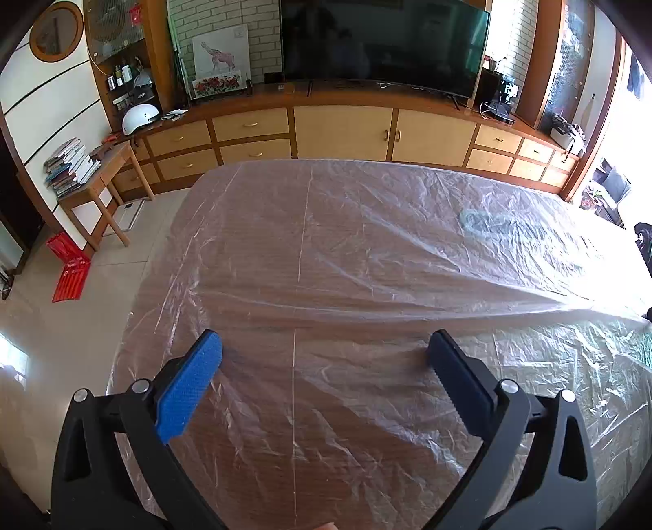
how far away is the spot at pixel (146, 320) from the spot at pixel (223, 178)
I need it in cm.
My estimate is 13.0 centimeters.

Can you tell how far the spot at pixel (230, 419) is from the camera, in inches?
Approximately 3.6 inches.

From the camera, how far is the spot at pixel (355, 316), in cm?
Roughly 12.2 centimeters.

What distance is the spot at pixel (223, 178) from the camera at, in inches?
Looks like 7.5 inches.

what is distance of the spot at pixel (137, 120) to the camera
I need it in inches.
The camera is 41.0 inches from the spot at pixel (137, 120).

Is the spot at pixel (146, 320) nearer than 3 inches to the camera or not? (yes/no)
no

